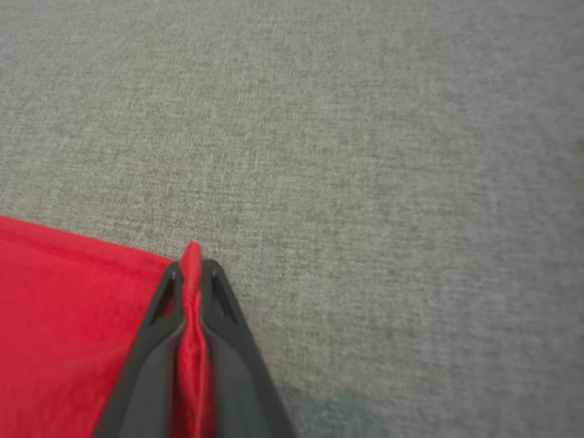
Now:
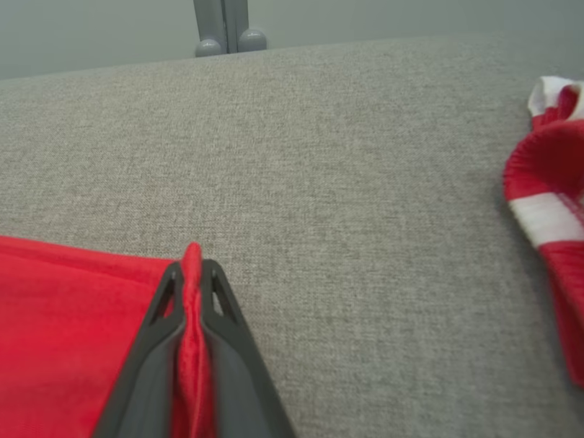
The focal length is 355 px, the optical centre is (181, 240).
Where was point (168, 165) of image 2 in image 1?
[182, 102]
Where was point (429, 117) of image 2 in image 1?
[529, 59]
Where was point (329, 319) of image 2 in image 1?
[389, 331]
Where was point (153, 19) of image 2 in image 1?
out of view
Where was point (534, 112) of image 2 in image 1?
out of view
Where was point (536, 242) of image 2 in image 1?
out of view
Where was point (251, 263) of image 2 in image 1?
[288, 247]
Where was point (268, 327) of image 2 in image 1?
[307, 336]
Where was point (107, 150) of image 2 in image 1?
[104, 77]
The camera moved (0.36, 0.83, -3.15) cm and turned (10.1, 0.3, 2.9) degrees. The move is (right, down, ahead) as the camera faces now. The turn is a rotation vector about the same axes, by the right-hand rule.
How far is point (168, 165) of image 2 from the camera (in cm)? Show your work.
Same point in image 1: (182, 102)
Lens distortion: small
Without the rotation = (182, 102) rotated by (-10.1, -0.3, -2.9) degrees = (175, 170)
Shift in x = 175 - 168 = 7 px, too small to triangulate
Depth ≈ 16.2 cm
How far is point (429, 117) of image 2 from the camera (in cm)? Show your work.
Same point in image 1: (529, 59)
Lens distortion: too large to triangulate
Depth ≈ 15.5 cm
